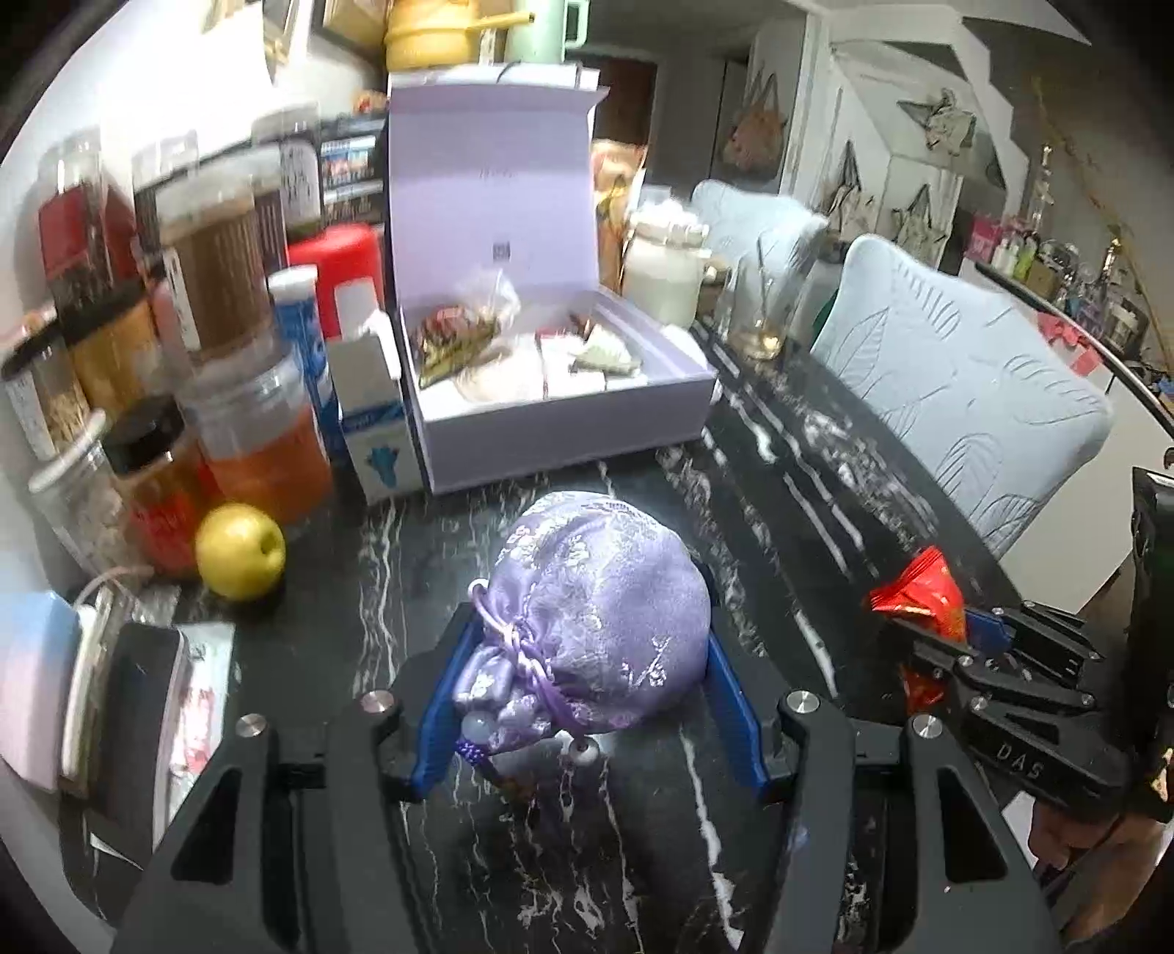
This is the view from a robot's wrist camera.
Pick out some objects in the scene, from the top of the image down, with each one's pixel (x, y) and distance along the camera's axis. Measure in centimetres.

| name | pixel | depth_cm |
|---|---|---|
| lavender gift box | [482, 176] | 36.9 |
| plastic jar | [665, 262] | 44.4 |
| blue cylindrical bottle | [292, 290] | 21.0 |
| plastic jar | [257, 431] | 19.7 |
| yellow apple | [241, 551] | 18.7 |

